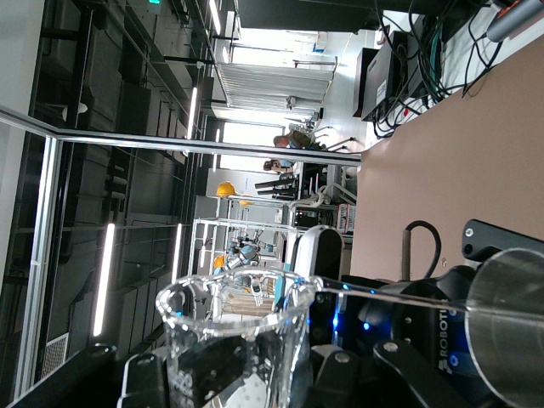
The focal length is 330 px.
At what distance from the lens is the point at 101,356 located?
0.10 meters

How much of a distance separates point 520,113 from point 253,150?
87.1cm

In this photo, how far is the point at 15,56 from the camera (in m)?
2.27

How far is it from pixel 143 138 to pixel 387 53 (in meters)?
0.86

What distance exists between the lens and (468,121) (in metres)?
0.56

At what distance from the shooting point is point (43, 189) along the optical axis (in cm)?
119.0

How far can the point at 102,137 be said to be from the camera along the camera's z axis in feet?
3.90

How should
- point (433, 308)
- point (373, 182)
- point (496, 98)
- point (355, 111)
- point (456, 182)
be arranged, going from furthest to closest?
point (355, 111)
point (373, 182)
point (456, 182)
point (496, 98)
point (433, 308)

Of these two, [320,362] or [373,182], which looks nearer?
[320,362]

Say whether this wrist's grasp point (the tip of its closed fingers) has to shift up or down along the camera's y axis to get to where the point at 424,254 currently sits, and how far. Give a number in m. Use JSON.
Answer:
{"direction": "down", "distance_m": 0.041}

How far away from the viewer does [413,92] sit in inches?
29.65

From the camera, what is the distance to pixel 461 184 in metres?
0.57

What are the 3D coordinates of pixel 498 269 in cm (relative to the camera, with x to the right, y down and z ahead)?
(12.1, 3.5, 17.6)

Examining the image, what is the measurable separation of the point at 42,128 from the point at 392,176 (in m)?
1.17

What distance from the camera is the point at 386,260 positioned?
2.884ft

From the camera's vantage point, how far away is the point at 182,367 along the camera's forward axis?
0.306 ft

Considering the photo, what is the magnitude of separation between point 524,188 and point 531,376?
1.192ft

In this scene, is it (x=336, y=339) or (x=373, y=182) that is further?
(x=373, y=182)

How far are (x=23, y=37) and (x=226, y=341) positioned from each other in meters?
3.04

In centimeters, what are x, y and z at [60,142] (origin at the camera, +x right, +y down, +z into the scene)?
(-80.4, -23.8, 123.0)

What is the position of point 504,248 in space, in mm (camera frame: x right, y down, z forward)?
(132, 25, 187)

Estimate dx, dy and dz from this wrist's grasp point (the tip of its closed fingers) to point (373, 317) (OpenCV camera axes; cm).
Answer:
(6.1, -0.3, 0.2)

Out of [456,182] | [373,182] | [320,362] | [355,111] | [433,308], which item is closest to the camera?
[320,362]

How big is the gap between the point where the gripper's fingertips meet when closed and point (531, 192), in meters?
0.42

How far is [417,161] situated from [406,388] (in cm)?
73.9

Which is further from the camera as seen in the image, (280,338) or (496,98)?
(496,98)

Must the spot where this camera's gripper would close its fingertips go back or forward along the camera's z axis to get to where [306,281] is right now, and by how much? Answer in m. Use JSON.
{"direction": "back", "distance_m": 0.040}
